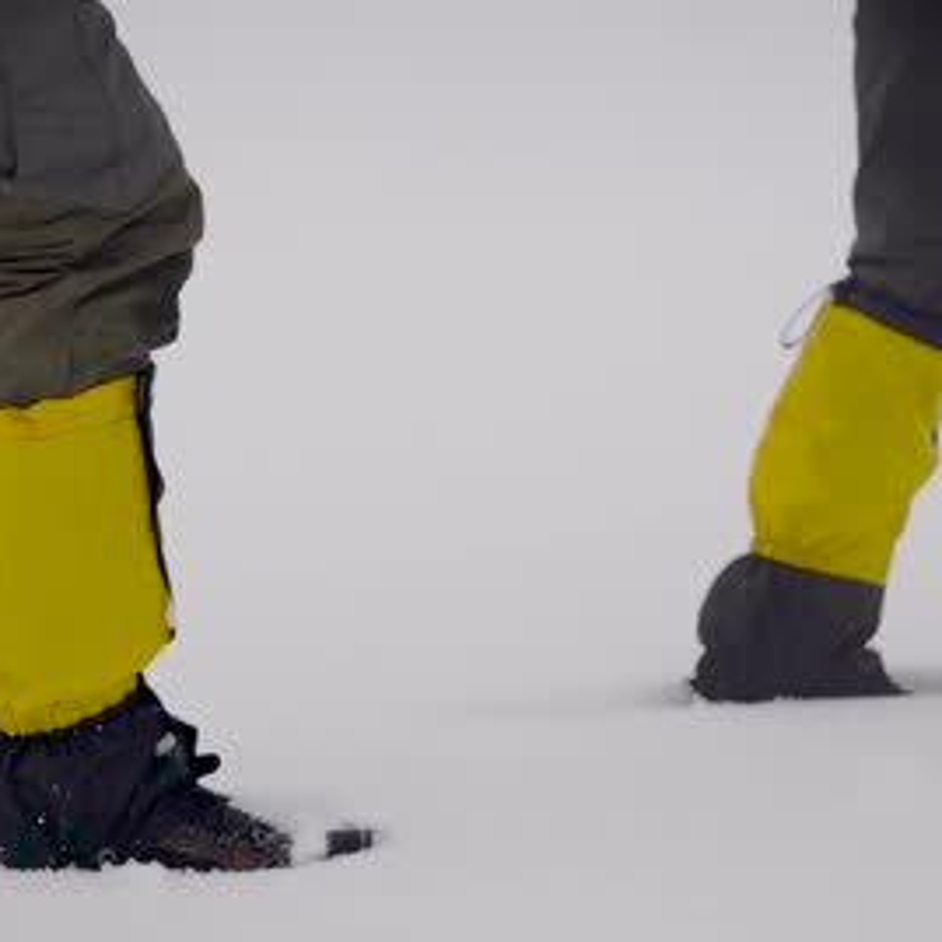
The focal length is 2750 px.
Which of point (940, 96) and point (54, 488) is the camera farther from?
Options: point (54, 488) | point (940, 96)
point (940, 96)
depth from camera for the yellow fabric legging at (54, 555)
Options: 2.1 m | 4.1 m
2.1 m
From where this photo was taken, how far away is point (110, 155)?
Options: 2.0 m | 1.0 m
2.0 m
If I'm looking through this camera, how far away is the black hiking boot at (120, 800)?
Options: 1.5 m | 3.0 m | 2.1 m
2.1 m
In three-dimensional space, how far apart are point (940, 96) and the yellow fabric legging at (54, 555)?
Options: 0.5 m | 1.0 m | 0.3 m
1.0 m
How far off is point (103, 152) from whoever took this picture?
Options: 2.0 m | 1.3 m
2.0 m
